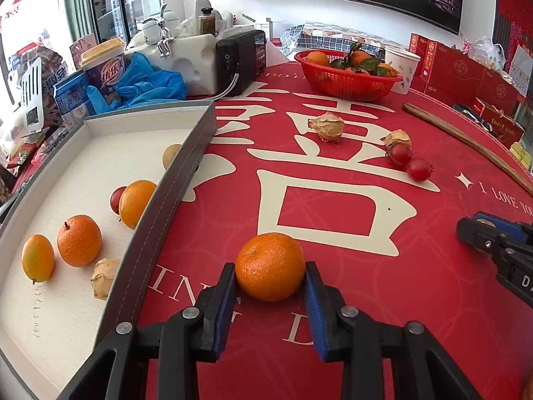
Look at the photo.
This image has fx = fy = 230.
Operator: To get to the grey tray at [171, 197] in this view, which way must the orange mandarin at [270, 266] slide, left or right?
Robot: Left.
Operator: To get to the orange mandarin at [270, 266], which way along the depth axis does the grey tray at [171, 197] move, closer to the camera or farther from it?
Robot: Closer.
Operator: If the orange mandarin at [270, 266] is your reference, is the grey tray at [171, 197] up or down in this image?
Robot: Up.
Operator: Assess: is the orange mandarin at [270, 266] too wide for a finger spread of 7 cm? True or false?
Robot: False.
